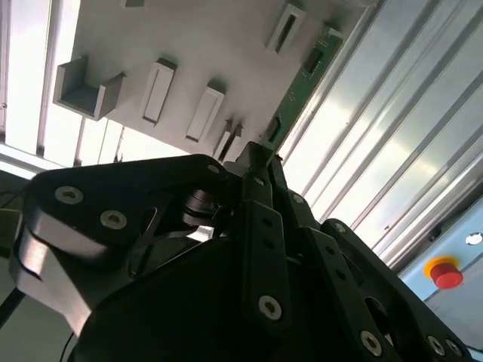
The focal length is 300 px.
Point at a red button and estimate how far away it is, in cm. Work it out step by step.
Location: (447, 277)
Edge pixels: (434, 281), (458, 270)
Apparent size = sqrt((458 - 434)^2 + (281 - 270)^2) = 26 px
True size: about 2.7 cm
Depth = focal length * true size / apparent size = 300 * 2.7 / 26 = 31.2 cm
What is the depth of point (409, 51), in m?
0.254
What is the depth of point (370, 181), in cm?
32.3
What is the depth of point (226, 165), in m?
0.139
